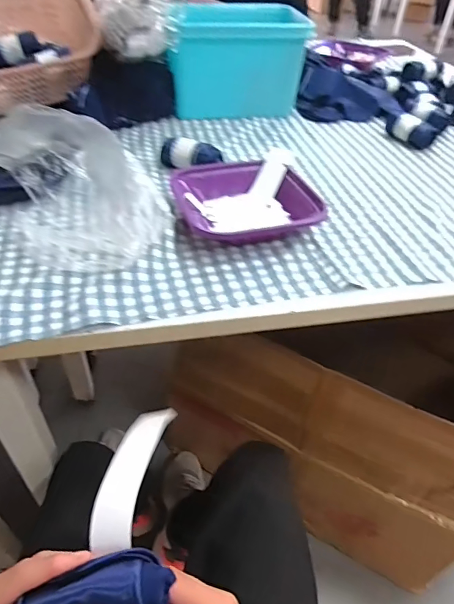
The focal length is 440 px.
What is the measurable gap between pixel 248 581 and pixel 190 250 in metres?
0.408

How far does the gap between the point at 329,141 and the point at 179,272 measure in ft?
1.587

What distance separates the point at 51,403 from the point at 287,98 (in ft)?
3.253

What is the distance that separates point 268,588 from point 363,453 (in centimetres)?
35.2

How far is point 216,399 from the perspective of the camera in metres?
0.914

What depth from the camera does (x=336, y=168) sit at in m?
0.762

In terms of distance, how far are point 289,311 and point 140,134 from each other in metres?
0.525

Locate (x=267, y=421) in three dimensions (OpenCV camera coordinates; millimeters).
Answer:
(81, 243, 882)

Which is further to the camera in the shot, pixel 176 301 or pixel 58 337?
pixel 176 301

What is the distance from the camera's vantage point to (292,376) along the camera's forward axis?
2.576 feet

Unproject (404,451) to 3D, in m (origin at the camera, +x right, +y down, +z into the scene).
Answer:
(0.298, 0.252, 0.732)

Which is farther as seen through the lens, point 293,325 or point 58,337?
point 293,325

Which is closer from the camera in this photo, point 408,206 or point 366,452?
point 408,206

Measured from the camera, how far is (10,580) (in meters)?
0.272

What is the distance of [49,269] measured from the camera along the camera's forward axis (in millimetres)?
514

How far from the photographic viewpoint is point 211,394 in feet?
2.988

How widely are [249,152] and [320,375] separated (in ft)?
1.326

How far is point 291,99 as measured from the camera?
36.35 inches

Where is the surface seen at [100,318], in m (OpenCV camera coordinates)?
(-0.130, 0.017, 0.451)

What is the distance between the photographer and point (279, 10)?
93.2 centimetres

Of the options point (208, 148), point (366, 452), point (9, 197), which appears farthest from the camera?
point (366, 452)

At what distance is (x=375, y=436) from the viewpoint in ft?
2.475

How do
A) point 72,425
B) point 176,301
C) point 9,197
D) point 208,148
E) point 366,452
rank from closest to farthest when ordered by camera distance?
point 176,301
point 9,197
point 208,148
point 366,452
point 72,425
